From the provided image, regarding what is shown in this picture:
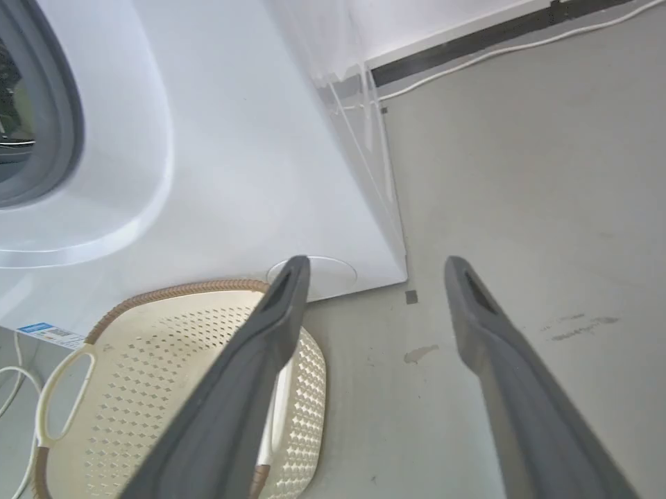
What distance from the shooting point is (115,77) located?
24.5 centimetres

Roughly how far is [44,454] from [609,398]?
0.603 metres

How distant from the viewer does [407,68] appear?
748 millimetres

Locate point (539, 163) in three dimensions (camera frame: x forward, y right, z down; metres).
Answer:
(0.504, 0.323, -0.135)

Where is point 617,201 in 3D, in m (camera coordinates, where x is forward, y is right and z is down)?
(0.424, 0.387, -0.066)

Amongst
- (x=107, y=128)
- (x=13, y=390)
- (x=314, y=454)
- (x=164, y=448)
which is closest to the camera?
(x=164, y=448)

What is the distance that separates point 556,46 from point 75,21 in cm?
77.2

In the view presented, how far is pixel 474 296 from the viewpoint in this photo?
8.9 cm

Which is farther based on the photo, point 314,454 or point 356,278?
point 356,278

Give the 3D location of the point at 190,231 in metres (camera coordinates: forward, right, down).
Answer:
(0.354, -0.142, -0.018)

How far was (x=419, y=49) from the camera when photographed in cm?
70.9

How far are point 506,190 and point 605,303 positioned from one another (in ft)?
0.701

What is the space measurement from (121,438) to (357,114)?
1.642ft

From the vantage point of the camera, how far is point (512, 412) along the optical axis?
6.2 centimetres

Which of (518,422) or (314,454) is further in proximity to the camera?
(314,454)

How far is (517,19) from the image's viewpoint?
2.112 feet

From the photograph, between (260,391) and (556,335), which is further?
(556,335)

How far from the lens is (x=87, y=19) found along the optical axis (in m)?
0.215

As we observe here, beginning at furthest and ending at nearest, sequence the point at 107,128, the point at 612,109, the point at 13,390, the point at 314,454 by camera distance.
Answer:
the point at 13,390
the point at 612,109
the point at 314,454
the point at 107,128

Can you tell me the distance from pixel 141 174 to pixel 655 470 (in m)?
0.548

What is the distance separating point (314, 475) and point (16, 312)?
0.472 meters

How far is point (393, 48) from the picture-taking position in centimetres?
72.1

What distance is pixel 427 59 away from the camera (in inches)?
28.55
